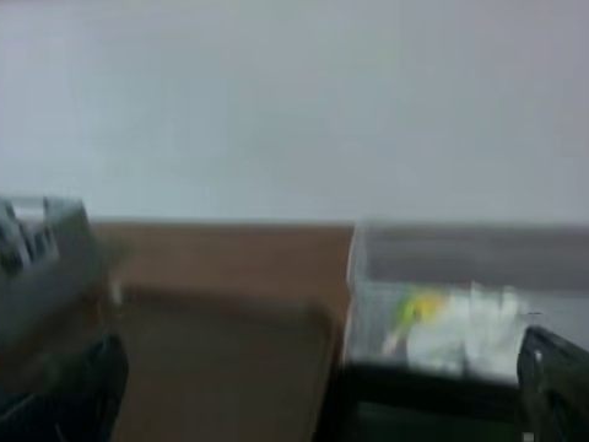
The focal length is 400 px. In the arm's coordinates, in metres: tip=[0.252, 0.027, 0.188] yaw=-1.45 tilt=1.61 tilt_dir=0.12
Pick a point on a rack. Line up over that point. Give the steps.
Rack: at (25, 246)
Going straight down, the gripper lands: below the picture
Error right in the picture ≈ -0.314 m
Error up in the picture ≈ 0.299 m
Picture right, in the arm's axes = (cos(yaw), sin(yaw)) = (cos(-1.45), sin(-1.45)) = (0.121, -0.993)
Picture up, in the arm's axes = (-sin(yaw), cos(yaw)) = (0.993, 0.121)
Move = error right × picture right + error up × picture up = -0.314 × (0.121, -0.993) + 0.299 × (0.993, 0.121) = (0.259, 0.348) m
Target = tip + move = (0.252, 0.027) + (0.259, 0.348) = (0.511, 0.375) m
Distance to move = √(0.259² + 0.348²) = 0.434 m
Lined up before the move (within 0.02 m)? 0.434 ≥ 0.02, so no
